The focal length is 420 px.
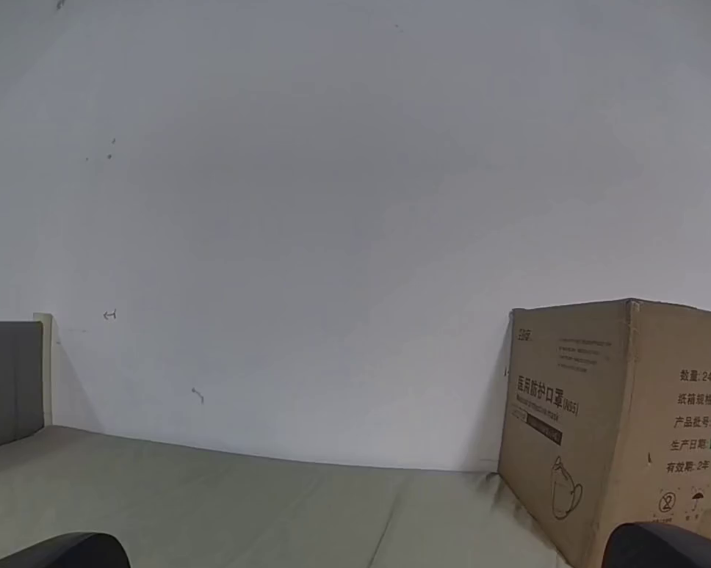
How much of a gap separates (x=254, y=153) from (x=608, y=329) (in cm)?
109.1

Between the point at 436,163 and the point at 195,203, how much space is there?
2.485 feet

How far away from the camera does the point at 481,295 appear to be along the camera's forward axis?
3.953 ft

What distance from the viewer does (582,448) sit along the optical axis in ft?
2.197

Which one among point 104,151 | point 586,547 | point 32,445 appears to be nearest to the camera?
point 586,547

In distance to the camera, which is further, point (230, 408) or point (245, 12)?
point (245, 12)

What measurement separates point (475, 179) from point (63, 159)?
4.750 feet

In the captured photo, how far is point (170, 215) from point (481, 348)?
1.045 metres

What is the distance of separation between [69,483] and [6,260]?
1005mm

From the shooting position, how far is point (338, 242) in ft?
4.028

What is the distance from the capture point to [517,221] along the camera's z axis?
122.4 cm

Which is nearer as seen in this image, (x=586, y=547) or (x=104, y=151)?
(x=586, y=547)

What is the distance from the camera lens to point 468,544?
677 mm

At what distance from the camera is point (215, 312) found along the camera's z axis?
1210 millimetres

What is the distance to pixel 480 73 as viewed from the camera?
1.278 m

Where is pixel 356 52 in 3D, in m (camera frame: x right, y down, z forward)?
(0.002, -0.790, 1.295)

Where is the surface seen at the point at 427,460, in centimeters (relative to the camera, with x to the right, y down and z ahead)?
(21.4, 52.2, 115.3)

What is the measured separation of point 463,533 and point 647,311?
0.554 metres

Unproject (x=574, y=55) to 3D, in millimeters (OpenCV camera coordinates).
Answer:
(794, -873, 1281)

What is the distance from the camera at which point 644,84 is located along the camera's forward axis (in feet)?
4.160

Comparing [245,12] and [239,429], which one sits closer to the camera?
[239,429]

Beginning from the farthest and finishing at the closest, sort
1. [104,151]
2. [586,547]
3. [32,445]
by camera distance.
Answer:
[104,151]
[32,445]
[586,547]

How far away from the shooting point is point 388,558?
0.620 m
